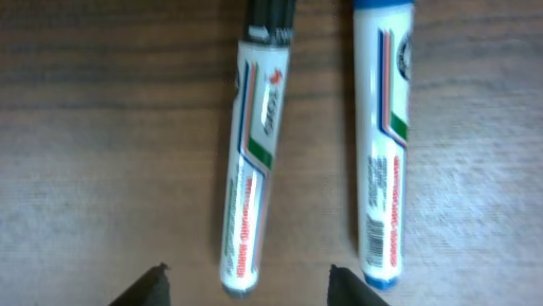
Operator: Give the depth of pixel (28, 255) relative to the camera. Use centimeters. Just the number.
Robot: 15.7
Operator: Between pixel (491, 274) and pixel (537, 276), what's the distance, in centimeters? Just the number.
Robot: 1.7
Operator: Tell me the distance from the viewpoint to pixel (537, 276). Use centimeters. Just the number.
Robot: 14.5
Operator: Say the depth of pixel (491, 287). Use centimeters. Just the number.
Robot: 14.9
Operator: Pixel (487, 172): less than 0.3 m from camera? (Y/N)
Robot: Y.
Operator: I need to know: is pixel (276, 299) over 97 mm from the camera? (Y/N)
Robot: Y.
